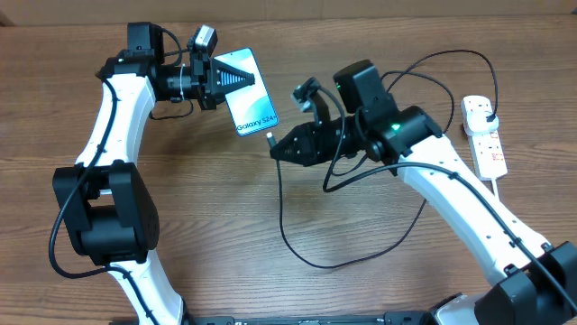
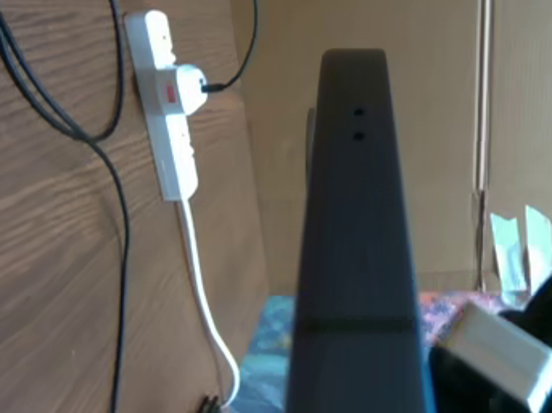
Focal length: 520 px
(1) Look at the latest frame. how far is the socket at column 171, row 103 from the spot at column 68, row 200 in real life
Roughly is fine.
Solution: 0.17 metres.
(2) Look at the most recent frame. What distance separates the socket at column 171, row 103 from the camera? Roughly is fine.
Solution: 0.58 metres.
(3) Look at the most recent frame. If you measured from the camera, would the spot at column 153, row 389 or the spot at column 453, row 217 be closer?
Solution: The spot at column 153, row 389.
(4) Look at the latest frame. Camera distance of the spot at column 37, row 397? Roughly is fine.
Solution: 0.41 metres.
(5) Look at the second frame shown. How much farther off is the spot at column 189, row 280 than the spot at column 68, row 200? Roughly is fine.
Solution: 0.23 metres.
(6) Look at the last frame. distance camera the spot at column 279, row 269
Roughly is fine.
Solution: 1.09 metres.
